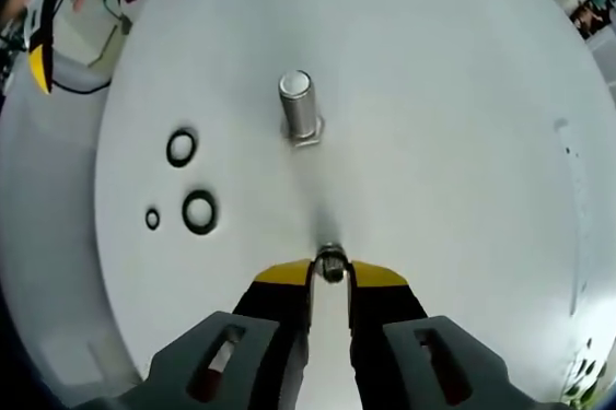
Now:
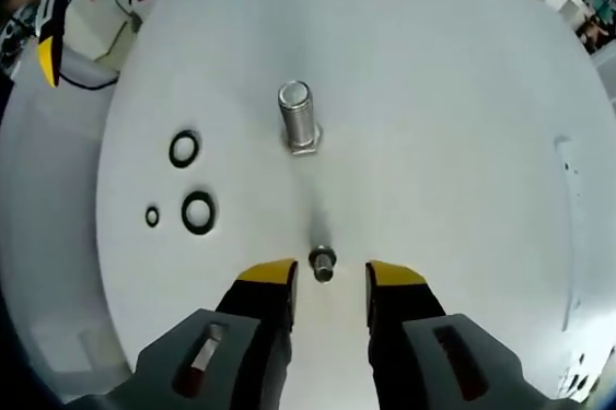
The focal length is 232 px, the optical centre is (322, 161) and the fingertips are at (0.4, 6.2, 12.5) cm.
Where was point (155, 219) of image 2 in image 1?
[156, 222]
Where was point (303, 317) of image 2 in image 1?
[317, 319]
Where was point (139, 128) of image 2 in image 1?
[133, 130]
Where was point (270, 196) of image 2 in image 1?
[275, 191]
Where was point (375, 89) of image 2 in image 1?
[372, 77]
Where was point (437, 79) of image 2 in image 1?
[431, 67]
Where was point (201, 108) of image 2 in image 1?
[197, 105]
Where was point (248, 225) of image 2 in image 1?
[254, 224]
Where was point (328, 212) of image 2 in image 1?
[335, 207]
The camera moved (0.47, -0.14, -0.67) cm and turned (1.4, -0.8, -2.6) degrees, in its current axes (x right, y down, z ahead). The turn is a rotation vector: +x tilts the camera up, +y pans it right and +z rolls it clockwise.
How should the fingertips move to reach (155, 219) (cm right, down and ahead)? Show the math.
Same point in image 1: (156, 222)
Lens distortion: too large to triangulate
Estimated depth: about 16.2 cm
Right of the camera: about -14.7 cm
Down from the camera: about 5.2 cm
Offset = (right, down, depth) - fingertips = (-14.7, 5.2, 16.2) - (0.4, 6.2, 12.5) = (-15.1, -1.0, 3.7) cm
Would closing now pinch that exact spot? no
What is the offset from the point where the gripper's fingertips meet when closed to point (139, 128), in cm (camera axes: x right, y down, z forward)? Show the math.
Same point in image 1: (133, 130)
Lens distortion: too large to triangulate
Estimated depth: about 18.6 cm
Right of the camera: about -19.2 cm
Down from the camera: about -3.4 cm
Offset = (right, down, depth) - fingertips = (-19.2, -3.4, 18.6) - (0.4, 6.2, 12.5) = (-19.6, -9.6, 6.1) cm
Would closing now pinch that exact spot? no
